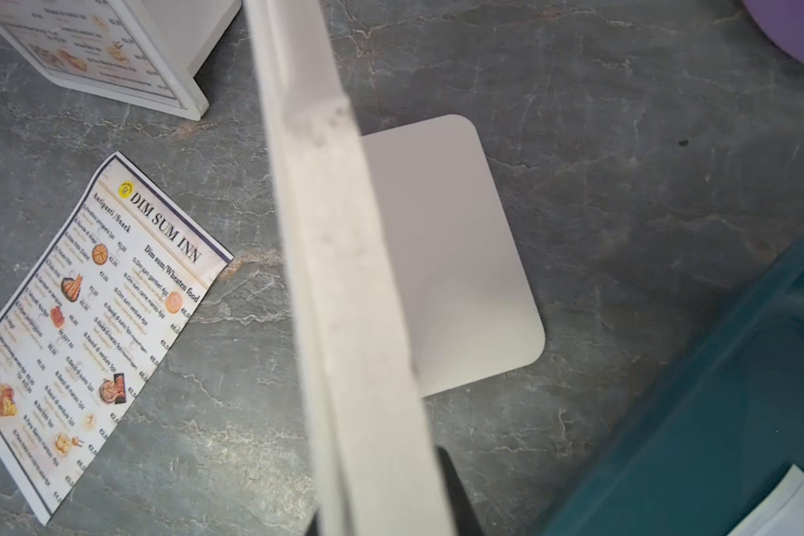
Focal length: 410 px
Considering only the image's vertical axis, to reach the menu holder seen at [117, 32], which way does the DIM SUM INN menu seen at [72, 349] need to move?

up

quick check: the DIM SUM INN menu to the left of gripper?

Yes.

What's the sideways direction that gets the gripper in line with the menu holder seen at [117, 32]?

left

